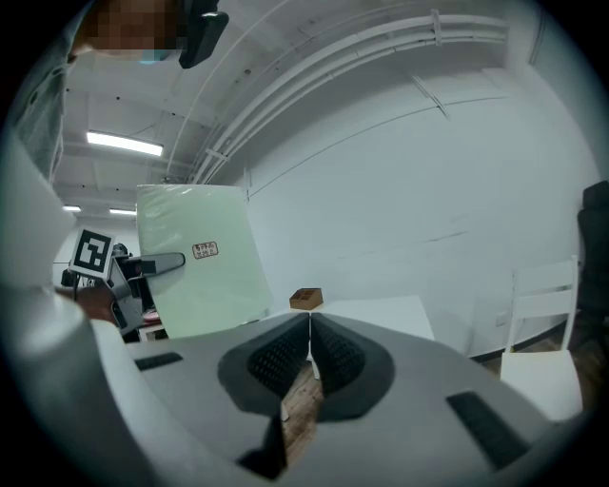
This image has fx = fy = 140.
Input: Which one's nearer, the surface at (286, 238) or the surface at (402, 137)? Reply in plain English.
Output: That would be the surface at (402, 137).
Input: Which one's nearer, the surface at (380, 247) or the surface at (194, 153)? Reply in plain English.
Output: That would be the surface at (380, 247).
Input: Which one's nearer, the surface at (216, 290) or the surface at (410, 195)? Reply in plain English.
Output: That would be the surface at (216, 290).
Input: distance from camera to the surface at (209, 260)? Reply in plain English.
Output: Estimated at 26 centimetres.
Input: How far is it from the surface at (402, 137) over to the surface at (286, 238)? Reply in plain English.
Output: They're about 142 centimetres apart.
